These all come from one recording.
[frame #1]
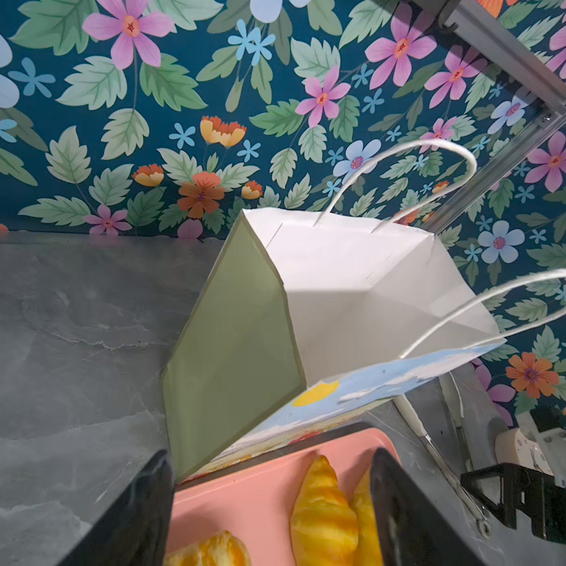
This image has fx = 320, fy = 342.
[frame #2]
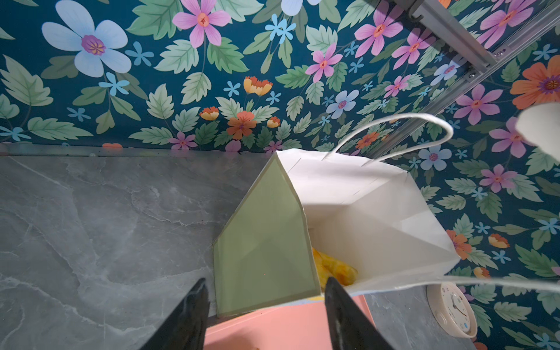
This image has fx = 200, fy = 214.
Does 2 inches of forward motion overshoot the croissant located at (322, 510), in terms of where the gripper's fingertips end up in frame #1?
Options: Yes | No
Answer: No
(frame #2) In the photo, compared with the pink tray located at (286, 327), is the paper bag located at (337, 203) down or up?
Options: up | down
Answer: up
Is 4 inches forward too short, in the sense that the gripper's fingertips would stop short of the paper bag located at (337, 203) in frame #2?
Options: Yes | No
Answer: Yes
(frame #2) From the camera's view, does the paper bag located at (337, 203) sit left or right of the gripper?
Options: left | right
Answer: right
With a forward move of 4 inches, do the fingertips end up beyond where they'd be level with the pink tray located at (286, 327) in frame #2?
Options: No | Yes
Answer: No
